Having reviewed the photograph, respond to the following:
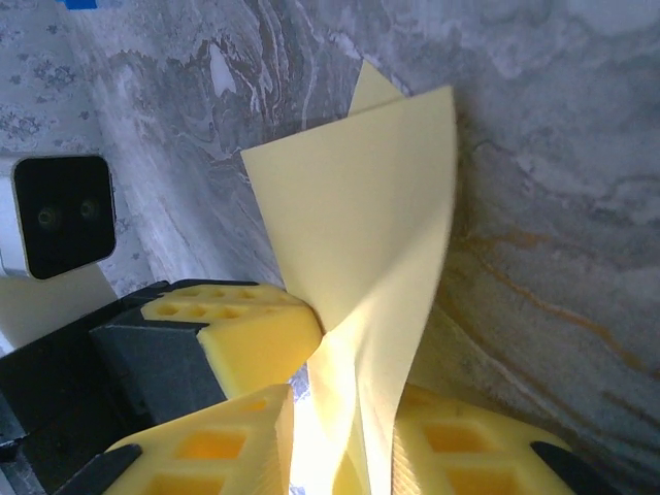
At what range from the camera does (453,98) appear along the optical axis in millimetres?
67

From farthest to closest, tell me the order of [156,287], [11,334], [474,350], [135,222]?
[135,222] → [156,287] → [11,334] → [474,350]

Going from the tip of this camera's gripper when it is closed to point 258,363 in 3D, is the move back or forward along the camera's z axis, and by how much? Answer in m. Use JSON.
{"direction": "forward", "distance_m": 0.036}

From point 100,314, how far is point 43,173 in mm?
53

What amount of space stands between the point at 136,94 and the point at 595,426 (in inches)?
12.36

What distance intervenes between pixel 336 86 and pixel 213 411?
0.073m

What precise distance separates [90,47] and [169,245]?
212 millimetres

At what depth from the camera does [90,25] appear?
0.349 m

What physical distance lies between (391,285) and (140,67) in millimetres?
231

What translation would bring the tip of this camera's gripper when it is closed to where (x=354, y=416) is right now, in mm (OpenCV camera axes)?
(6, 18, 35)

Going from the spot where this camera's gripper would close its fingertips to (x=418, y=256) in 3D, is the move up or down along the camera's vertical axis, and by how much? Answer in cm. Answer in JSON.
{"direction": "up", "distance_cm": 3.4}

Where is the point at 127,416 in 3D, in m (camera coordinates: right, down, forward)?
(-0.074, 0.061, 0.145)

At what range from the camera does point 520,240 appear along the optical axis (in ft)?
0.214

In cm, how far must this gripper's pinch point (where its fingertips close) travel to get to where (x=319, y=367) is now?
6.1

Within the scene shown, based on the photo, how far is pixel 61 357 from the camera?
0.131 metres

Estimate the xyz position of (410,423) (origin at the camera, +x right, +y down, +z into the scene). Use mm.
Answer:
(14, 31, 70)

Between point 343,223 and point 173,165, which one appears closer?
point 343,223

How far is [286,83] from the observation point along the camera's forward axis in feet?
0.359

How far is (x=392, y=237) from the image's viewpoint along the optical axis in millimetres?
93

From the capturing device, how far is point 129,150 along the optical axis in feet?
1.337

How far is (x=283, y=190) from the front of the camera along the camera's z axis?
0.132 m

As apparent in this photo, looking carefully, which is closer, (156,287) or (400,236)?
(400,236)

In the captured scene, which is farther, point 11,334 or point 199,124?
point 199,124

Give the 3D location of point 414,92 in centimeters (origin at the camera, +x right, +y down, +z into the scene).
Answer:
(1.5, -2.8, 7.3)

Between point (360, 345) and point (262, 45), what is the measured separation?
90mm

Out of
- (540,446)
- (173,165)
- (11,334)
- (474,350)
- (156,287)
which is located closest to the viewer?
(540,446)

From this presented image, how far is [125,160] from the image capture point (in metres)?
0.463
